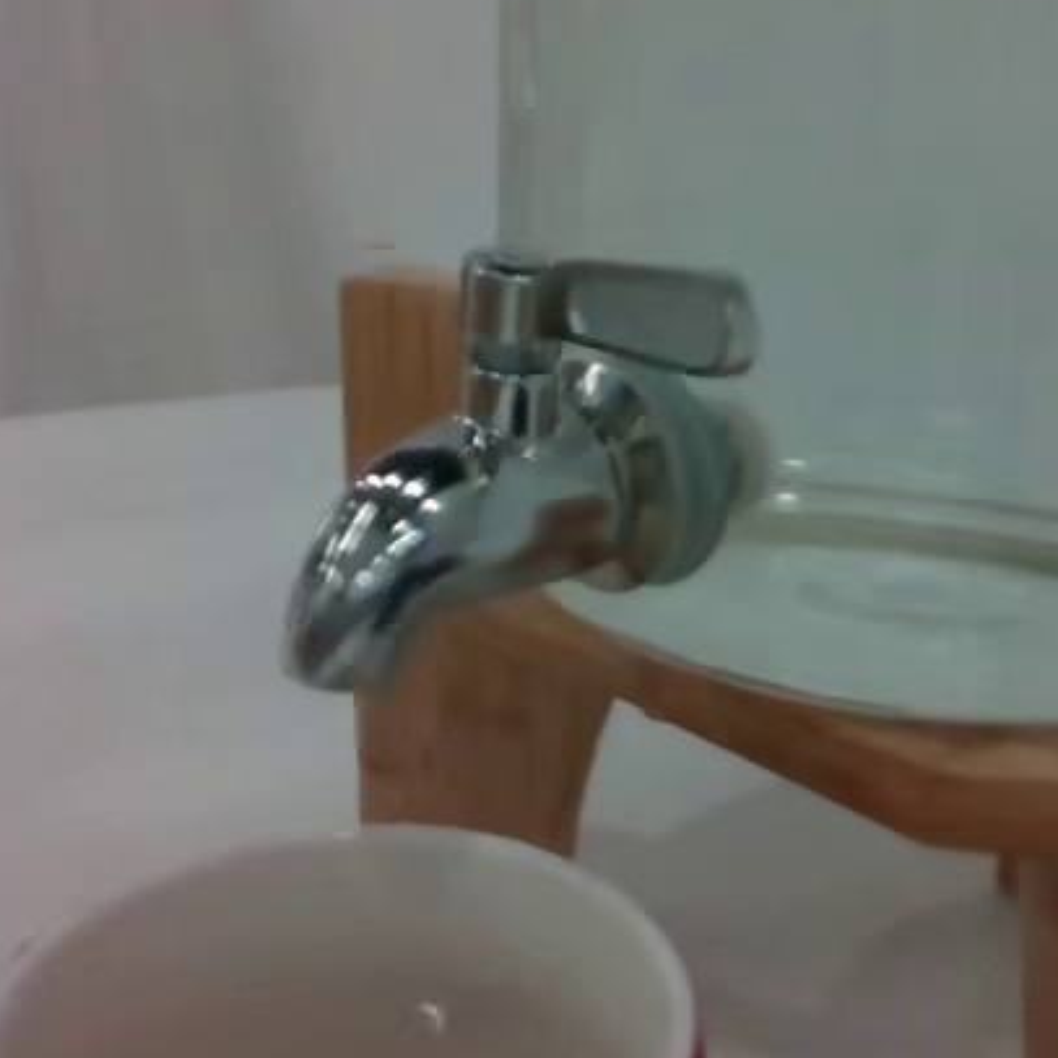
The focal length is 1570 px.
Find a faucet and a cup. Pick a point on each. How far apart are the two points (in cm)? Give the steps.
Faucet: at (534, 474), depth ≈ 20.8 cm
Cup: at (326, 1038), depth ≈ 21.4 cm
Difference in the image plane ≈ 8.1 cm
Depth difference = 21.4 − 20.8 = 0.6 cm
Distance = √(difference in the image plane² + depth difference²) = √(8.1² + 0.6²) = 8.1 cm
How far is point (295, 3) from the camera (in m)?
0.740
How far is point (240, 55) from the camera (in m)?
0.790
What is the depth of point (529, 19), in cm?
22.5
